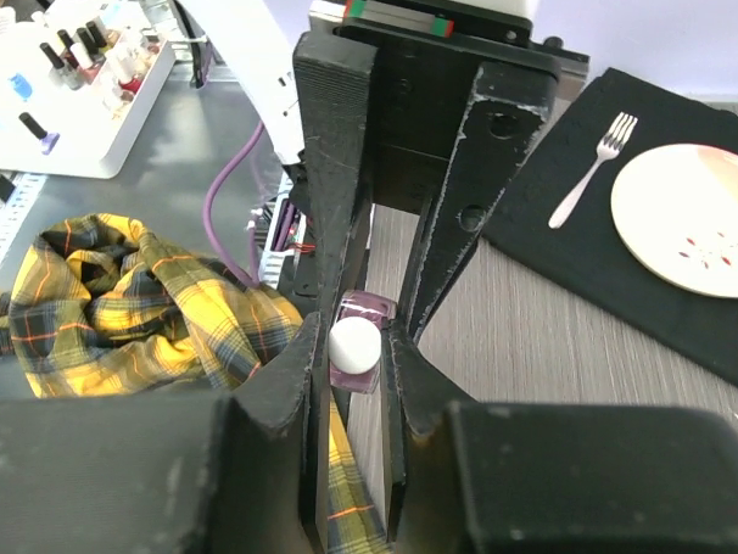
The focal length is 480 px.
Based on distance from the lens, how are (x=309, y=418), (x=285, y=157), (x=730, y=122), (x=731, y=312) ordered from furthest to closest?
(x=730, y=122) → (x=731, y=312) → (x=285, y=157) → (x=309, y=418)

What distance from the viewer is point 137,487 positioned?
0.100 ft

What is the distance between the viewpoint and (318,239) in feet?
0.533

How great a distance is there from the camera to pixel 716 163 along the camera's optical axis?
570mm

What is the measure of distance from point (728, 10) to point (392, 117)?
681 mm

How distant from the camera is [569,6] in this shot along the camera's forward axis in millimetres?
610

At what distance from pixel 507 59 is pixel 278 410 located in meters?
0.101

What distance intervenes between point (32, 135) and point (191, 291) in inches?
16.54

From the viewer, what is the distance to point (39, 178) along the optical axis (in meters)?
0.654

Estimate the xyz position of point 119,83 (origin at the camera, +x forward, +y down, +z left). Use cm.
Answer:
(67.4, -27.8, 35.7)

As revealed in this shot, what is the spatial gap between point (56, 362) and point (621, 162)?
65.8cm

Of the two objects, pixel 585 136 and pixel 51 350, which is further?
pixel 585 136

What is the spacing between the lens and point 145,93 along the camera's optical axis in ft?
2.235

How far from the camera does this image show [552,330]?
50.2 centimetres

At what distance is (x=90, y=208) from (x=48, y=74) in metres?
0.258

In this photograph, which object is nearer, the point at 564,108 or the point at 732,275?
the point at 732,275

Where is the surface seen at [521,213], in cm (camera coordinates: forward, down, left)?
(56.3, -7.5, -18.1)

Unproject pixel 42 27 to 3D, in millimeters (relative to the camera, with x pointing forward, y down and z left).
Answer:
(723, -385, 505)

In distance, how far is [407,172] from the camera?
0.177m

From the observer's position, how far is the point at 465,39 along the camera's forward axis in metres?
0.122

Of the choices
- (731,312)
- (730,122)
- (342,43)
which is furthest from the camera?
(730,122)

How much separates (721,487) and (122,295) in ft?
1.577

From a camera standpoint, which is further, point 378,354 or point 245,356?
point 245,356
